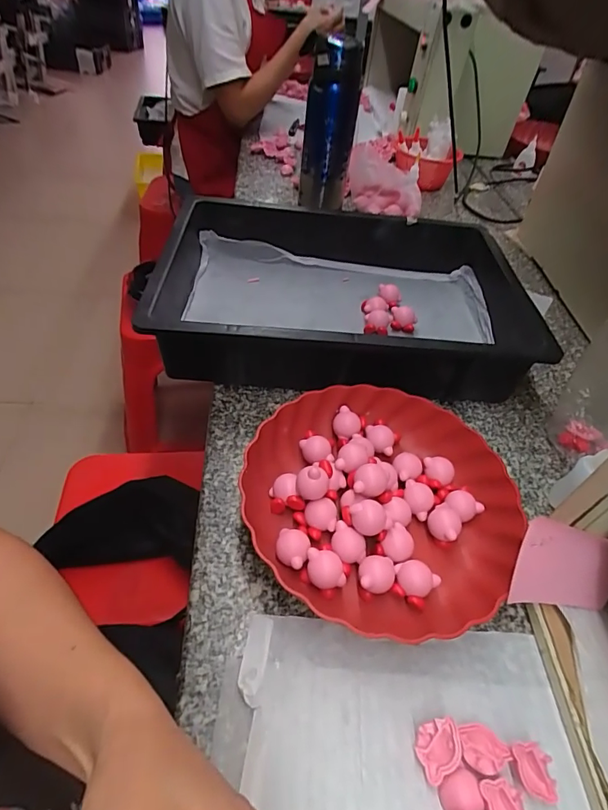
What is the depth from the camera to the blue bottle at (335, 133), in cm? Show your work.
Edge pixels: (342, 33), (317, 211)
Actual size parallel to the image plane ≈ 27.4 cm
Size in pixels = sqrt((342 - 317)^2 + (211 - 33)^2) = 180 px
Focal length ≈ 450 px
Distance = focal length * actual size / size in pixels = 450 * 27.4 / 180 = 68.5 cm
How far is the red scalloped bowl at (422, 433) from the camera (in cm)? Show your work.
Edge pixels: (240, 513), (525, 513)
Actual size parallel to the image plane ≈ 25.7 cm
Size in pixels = 525 - 240 = 285 px
Distance = focal length * actual size / size in pixels = 450 * 25.7 / 285 = 40.6 cm
